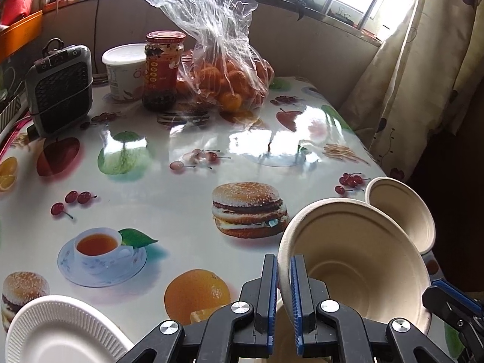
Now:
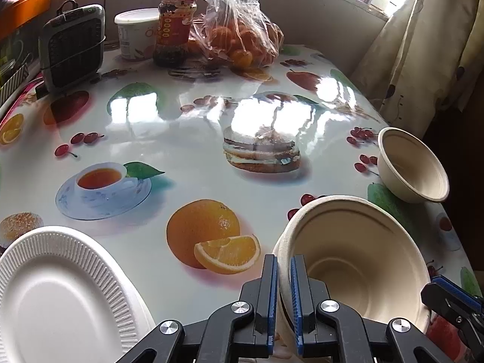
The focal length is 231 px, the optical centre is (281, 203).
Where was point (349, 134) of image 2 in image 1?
[338, 182]
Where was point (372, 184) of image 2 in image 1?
hidden
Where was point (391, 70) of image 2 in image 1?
[383, 99]
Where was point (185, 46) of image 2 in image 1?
[174, 90]
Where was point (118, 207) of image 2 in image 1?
[118, 276]
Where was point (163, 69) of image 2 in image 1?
[152, 115]
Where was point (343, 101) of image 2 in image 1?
[333, 143]
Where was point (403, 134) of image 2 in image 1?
[393, 182]
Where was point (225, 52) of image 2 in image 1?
[214, 95]
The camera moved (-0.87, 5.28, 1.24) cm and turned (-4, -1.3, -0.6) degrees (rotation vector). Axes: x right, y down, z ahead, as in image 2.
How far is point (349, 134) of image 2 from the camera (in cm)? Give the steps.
Match in image 1: (338, 182)
Lens distortion: too large to triangulate
Depth ≈ 34.8 cm
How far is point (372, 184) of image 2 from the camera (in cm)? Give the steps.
Match in image 1: hidden, so can't triangulate
Depth ≈ 29.6 cm
